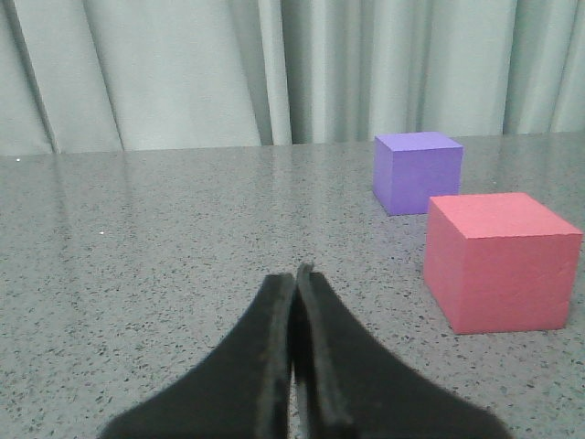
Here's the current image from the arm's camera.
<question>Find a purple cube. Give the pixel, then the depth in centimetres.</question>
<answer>418,171, 38.2 cm</answer>
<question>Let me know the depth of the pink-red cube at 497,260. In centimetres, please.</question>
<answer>Approximately 22.9 cm.</answer>
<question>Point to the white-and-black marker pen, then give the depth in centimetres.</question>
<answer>I don't see any white-and-black marker pen in this image.</answer>
